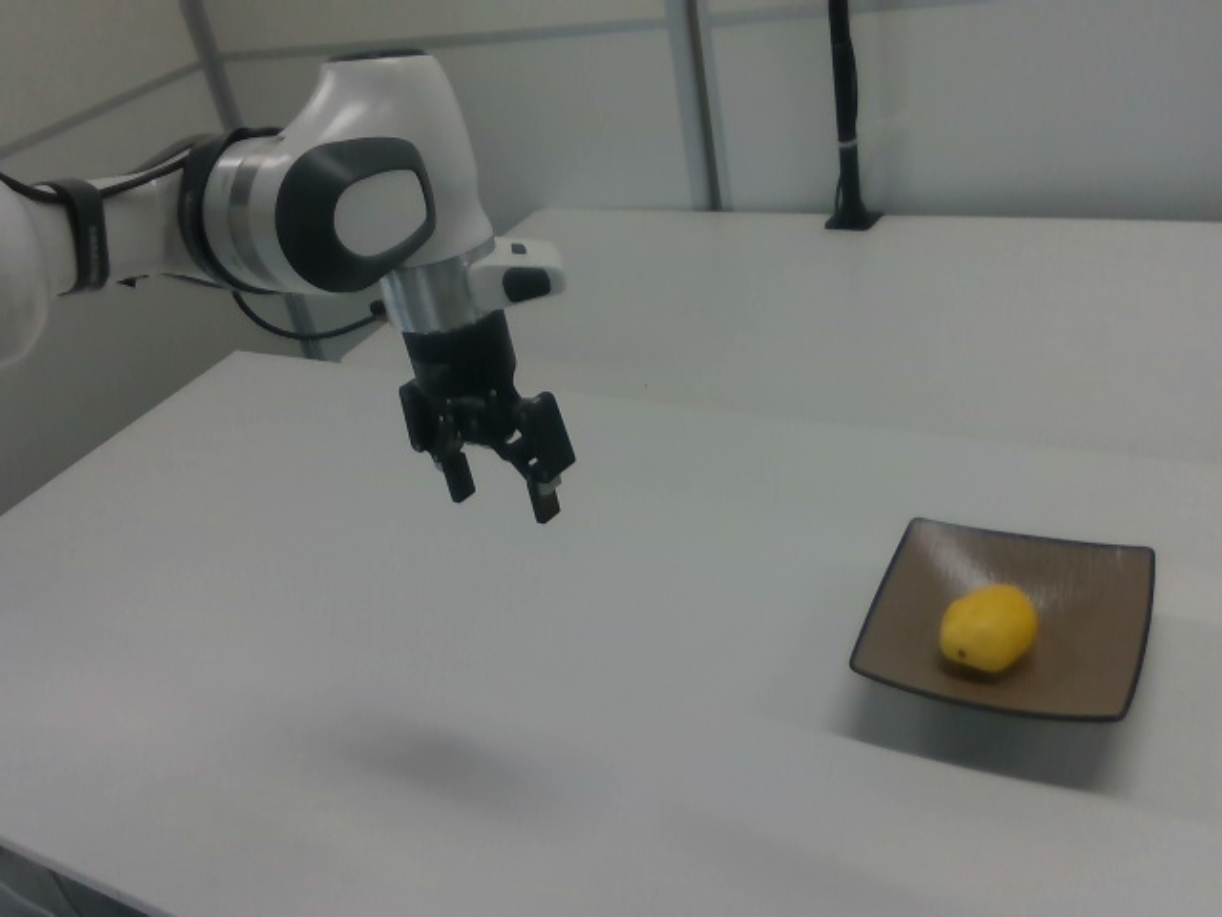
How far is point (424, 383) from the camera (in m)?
0.83
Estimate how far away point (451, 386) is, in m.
0.82
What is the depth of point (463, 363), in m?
0.81
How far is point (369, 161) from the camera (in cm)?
69.5
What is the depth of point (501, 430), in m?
0.85
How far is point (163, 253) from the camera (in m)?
0.73
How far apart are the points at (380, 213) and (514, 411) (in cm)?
19.1
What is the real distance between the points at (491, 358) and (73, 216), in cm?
28.0
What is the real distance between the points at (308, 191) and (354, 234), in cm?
3.5
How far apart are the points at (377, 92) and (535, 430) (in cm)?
24.9
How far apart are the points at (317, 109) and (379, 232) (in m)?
0.09
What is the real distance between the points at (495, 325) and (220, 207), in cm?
20.2
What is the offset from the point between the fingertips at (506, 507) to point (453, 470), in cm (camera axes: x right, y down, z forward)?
-4.3, -2.8, 1.0
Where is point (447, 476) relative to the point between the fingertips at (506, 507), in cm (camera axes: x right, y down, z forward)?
-4.8, -2.4, 0.9
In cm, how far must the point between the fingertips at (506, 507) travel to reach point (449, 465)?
5.7
